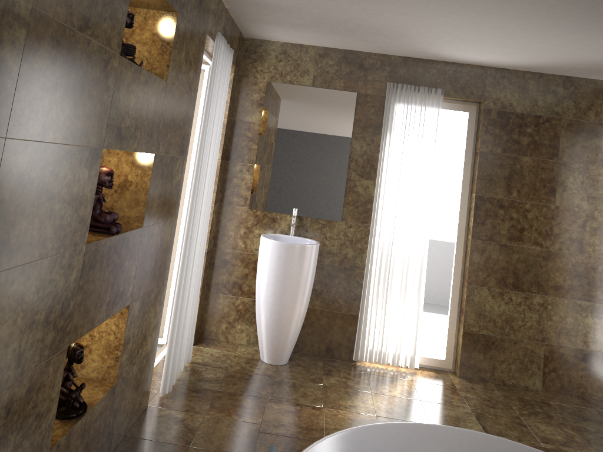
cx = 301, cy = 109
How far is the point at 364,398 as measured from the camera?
3386mm

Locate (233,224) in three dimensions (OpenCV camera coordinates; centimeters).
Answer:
(-56, 95, 419)

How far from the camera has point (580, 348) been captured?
3.96 metres

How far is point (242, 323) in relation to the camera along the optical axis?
4.10 meters

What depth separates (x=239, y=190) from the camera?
4224 mm

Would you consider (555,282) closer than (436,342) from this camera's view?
Yes

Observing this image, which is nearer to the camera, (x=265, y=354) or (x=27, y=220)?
(x=27, y=220)

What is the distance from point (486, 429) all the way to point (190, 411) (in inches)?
71.7

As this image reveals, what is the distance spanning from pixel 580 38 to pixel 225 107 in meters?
2.43

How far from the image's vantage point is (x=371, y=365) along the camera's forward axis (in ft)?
13.1

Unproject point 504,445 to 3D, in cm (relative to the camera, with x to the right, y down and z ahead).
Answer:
(104, 173, 261)

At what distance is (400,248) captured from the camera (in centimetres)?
408

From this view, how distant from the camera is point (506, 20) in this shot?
10.1 ft

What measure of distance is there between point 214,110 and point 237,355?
1.90 metres

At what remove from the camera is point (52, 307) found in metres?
1.67

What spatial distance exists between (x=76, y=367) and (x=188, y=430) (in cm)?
75

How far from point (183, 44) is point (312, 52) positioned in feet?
5.86

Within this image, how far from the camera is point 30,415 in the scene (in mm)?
1624

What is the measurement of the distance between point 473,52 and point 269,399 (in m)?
2.80

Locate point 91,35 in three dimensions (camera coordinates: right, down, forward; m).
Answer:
(-0.70, -0.25, 1.70)

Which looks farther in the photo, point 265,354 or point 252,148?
point 252,148

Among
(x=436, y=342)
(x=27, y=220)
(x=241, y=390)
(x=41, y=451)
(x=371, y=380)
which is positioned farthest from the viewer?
(x=436, y=342)

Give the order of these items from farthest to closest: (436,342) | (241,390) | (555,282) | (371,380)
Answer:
(436,342) > (555,282) > (371,380) > (241,390)
